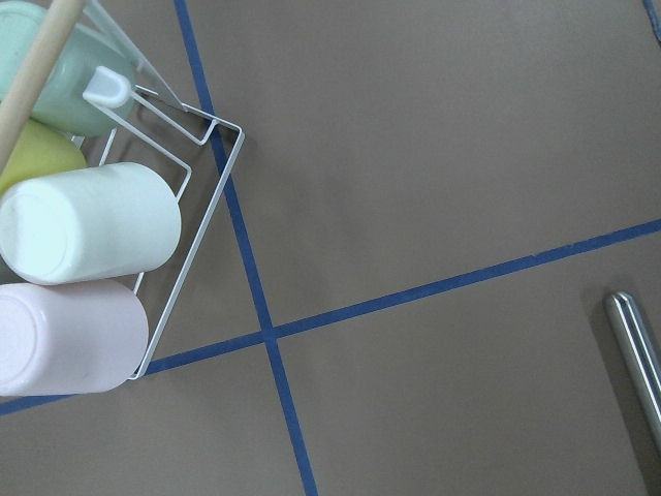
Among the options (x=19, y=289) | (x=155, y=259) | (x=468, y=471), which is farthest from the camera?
(x=468, y=471)

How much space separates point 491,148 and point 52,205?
1.095ft

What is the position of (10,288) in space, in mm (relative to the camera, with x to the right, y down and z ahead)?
(-161, 19, 240)

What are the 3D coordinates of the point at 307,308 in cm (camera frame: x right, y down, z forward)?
(-2.0, 4.8, 40.5)

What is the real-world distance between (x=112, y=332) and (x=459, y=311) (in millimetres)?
267

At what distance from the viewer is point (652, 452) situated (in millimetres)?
395

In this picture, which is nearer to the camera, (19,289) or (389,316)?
(19,289)

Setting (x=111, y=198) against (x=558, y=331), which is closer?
(x=111, y=198)

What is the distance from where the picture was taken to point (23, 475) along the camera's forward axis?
1.295 feet

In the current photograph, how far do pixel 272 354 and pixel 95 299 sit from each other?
0.170 metres

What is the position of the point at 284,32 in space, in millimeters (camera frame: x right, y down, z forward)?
(-41, -191, 421)

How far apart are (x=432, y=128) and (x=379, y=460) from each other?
0.928 ft

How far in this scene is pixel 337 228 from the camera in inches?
16.11

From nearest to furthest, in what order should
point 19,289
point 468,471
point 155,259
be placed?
point 19,289
point 155,259
point 468,471

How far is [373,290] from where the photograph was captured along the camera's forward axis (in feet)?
1.331

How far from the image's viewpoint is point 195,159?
412 mm

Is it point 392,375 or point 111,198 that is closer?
point 111,198

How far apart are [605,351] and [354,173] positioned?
0.259m

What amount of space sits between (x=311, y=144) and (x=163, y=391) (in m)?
0.242

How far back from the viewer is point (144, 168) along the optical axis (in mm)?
290

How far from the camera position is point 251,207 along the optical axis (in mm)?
410

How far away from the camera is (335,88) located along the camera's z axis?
0.417 meters

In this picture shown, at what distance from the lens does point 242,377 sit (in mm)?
401
